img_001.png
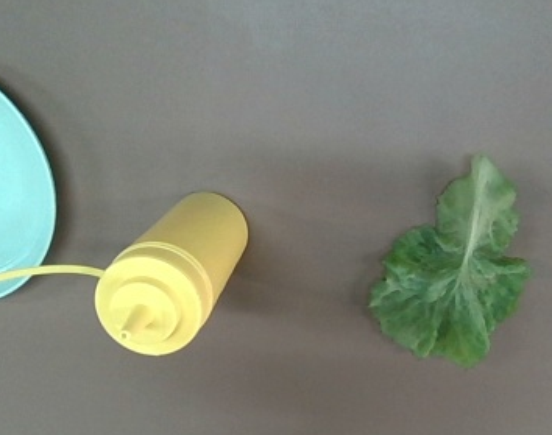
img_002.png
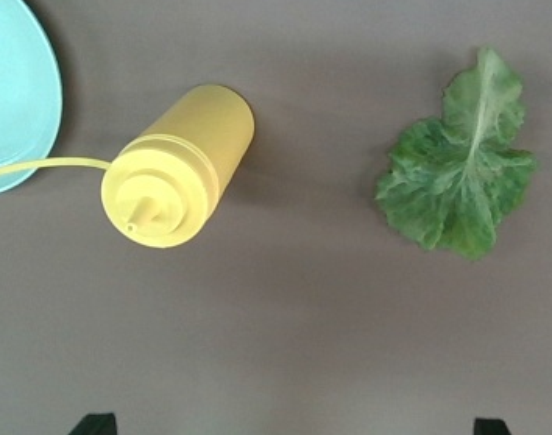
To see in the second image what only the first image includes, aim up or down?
up
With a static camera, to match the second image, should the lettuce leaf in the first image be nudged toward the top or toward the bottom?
toward the top
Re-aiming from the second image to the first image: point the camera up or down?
up
